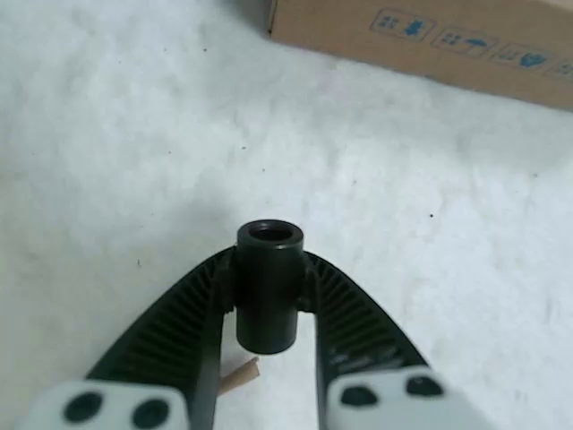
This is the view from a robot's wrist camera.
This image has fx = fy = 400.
Operator: The surface at x=430, y=29 to the surface at x=322, y=45, how far?
Options: 3.8 cm | 5.9 cm
Robot: 3.8 cm
Operator: Work out how far the surface at x=85, y=147 is from the camera's viewpoint.
Options: 6.4 cm | 13.7 cm | 29.6 cm
Robot: 13.7 cm
Operator: Which would the camera see as farther away: the surface at x=489, y=175 or the surface at x=430, y=29?
Options: the surface at x=430, y=29 | the surface at x=489, y=175
Robot: the surface at x=489, y=175
Operator: What distance is the surface at x=262, y=121 from the camera at?
Options: 14.9 cm | 28.6 cm
Robot: 14.9 cm
